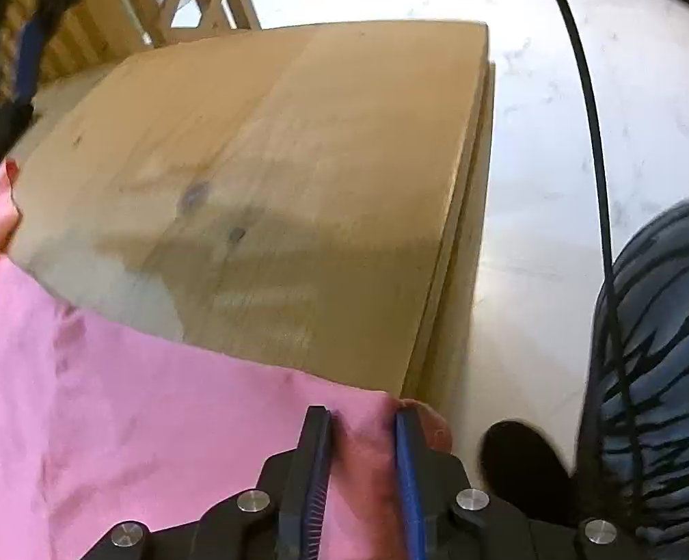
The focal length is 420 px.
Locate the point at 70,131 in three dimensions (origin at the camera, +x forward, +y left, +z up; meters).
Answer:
(0.290, 0.236, 0.131)

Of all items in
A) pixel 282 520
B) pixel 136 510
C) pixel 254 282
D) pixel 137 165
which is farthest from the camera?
pixel 137 165

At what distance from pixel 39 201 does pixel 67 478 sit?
21.7cm

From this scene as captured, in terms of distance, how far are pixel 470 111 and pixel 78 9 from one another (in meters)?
0.494

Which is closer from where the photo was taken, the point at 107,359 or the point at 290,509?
the point at 290,509

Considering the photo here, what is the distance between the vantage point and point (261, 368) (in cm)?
12.6

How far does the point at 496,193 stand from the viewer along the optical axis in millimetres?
725

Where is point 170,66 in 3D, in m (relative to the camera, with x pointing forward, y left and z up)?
(0.289, 0.142, 0.174)

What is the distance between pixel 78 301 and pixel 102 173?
98 mm

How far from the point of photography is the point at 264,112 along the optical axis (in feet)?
0.702

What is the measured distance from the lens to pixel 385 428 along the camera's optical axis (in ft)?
0.363

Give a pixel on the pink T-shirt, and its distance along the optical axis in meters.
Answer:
(96,427), 0.130 meters

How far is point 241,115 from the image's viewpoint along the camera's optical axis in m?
0.217

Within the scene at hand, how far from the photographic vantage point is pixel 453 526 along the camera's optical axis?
7.0 cm

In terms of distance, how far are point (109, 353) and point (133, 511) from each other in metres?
0.063

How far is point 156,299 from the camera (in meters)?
0.164

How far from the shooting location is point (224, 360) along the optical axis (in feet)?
0.428

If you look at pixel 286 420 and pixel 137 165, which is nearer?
pixel 286 420
